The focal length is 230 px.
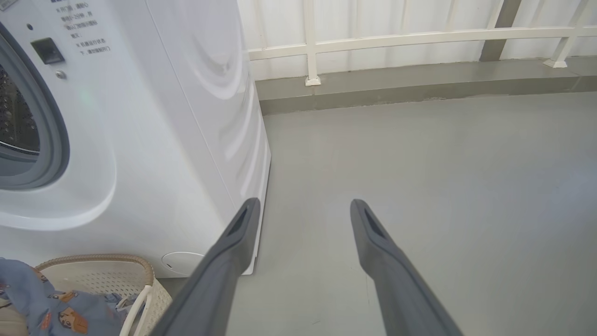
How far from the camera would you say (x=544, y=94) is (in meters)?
0.904

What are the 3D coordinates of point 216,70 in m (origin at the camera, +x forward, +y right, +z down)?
(0.358, -0.129, -0.153)

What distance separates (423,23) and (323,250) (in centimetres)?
100.4

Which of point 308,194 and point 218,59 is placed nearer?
point 218,59

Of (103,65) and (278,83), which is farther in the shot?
(278,83)

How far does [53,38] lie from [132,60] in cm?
8.0

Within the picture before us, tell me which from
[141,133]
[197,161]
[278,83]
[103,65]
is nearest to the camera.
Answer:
[103,65]

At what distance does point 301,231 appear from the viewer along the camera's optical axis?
55.3 centimetres

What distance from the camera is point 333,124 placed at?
0.912 meters

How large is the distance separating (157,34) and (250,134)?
0.315m

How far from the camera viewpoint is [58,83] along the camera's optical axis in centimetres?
21.9

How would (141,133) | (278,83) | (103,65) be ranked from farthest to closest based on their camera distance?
(278,83), (141,133), (103,65)

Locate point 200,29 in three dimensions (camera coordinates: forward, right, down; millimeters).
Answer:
(309, -135, -190)

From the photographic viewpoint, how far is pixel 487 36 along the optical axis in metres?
0.901

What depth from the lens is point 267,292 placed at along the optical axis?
45.4cm

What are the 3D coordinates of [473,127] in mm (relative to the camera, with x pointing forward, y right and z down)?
(790, 610, -142)

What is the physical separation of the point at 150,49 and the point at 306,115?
2.646 ft

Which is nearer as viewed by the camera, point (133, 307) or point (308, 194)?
point (133, 307)

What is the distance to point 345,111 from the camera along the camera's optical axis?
0.977 m

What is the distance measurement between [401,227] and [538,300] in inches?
10.17

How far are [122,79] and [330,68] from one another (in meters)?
1.030

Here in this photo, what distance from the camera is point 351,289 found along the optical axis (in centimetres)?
44.0

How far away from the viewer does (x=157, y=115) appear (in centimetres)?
22.6
